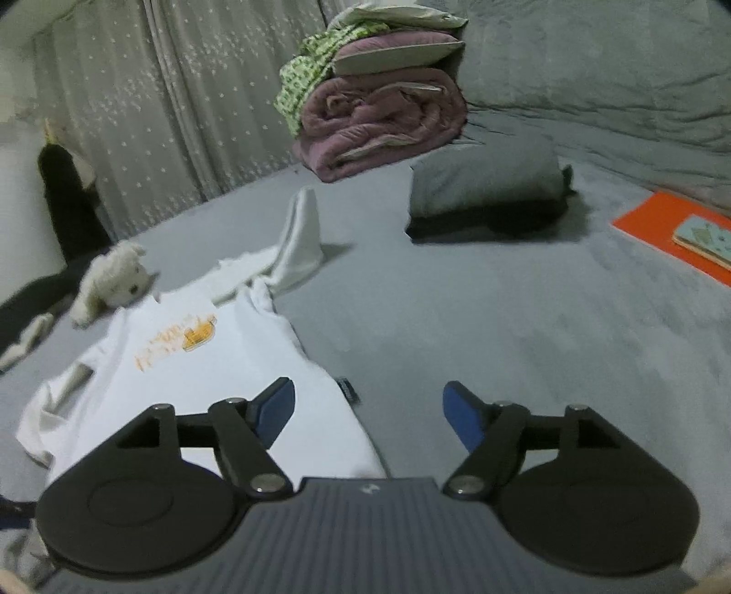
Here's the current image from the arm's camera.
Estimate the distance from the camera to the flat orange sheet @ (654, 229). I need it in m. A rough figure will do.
0.3 meters
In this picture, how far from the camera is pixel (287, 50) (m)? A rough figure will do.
1.8 meters
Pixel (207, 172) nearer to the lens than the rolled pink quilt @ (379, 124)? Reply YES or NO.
NO
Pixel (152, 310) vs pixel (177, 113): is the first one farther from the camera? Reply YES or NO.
NO
